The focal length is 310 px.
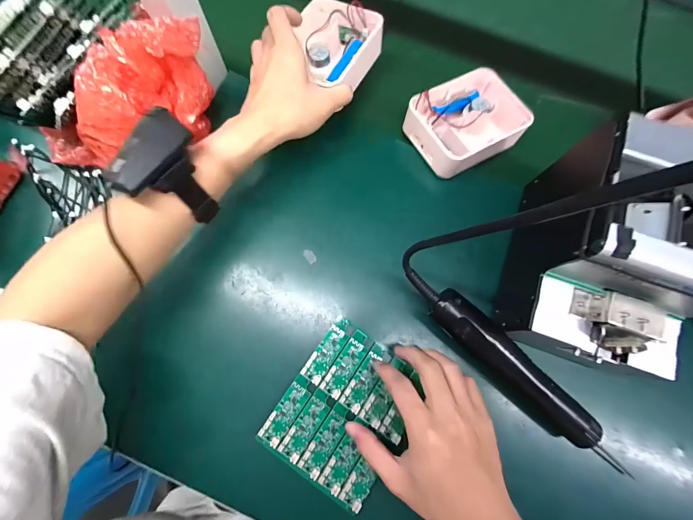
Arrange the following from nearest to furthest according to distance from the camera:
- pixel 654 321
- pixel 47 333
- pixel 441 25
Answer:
1. pixel 47 333
2. pixel 654 321
3. pixel 441 25

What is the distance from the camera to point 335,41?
38.9 centimetres

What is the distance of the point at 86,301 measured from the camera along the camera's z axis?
0.251 metres

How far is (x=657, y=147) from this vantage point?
460mm

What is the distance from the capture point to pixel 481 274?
14.20 inches

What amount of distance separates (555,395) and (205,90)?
0.485 meters

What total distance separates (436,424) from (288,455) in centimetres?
15.4

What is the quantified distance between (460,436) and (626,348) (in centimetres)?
16.0

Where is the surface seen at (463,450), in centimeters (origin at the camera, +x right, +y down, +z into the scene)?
(9.3, 15.1, 24.9)

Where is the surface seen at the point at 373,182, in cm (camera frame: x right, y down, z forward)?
(4.1, -11.8, 47.6)

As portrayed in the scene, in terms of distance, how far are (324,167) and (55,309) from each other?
34.9cm

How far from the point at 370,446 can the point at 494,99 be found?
42.4 cm

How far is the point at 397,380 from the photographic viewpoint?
0.275 m

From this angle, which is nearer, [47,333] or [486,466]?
[47,333]

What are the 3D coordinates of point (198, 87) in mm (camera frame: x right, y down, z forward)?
(-164, -191, 349)

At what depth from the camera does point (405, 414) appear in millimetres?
262

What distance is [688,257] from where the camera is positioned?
8.80 inches

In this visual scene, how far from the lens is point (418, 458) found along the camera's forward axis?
249mm

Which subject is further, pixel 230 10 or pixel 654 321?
pixel 230 10

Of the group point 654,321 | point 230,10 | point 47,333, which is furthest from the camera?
point 230,10

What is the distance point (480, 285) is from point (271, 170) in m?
0.321

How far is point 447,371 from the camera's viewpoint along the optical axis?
0.279 meters

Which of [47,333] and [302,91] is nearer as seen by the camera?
[47,333]
